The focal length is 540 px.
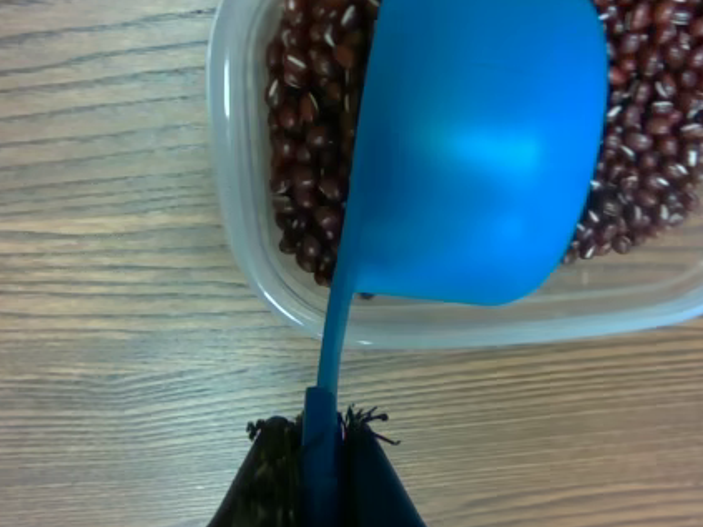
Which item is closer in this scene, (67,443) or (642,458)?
(67,443)

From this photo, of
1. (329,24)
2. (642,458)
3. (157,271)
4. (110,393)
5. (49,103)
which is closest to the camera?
(329,24)

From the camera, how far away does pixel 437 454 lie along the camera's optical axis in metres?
0.272

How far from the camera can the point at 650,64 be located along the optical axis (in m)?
0.161

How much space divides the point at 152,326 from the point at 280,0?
138mm

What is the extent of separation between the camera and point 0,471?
246mm

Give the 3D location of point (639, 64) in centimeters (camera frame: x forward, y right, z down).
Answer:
(16.2, 8.6, -6.0)

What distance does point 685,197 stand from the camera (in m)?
0.174

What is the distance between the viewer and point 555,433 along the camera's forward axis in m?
0.275

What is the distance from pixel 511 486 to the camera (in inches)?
11.27

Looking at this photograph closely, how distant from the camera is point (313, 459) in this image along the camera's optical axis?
0.250 feet

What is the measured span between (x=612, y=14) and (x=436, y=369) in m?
0.158

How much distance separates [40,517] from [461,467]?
0.209m

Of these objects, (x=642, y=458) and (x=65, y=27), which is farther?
(x=642, y=458)

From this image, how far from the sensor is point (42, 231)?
0.203 meters

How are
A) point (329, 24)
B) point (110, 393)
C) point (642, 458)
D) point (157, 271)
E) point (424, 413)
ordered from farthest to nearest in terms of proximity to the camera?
point (642, 458)
point (424, 413)
point (110, 393)
point (157, 271)
point (329, 24)

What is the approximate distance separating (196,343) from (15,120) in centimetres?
11.0

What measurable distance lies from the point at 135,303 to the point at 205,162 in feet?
0.221

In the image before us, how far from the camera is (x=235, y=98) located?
183mm

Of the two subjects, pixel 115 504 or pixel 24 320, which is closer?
pixel 24 320

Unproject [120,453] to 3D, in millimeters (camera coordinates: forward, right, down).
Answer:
(249, -108, 88)

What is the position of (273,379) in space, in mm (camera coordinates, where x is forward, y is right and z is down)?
(243, -35, 52)

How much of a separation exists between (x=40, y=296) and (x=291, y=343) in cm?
10.4
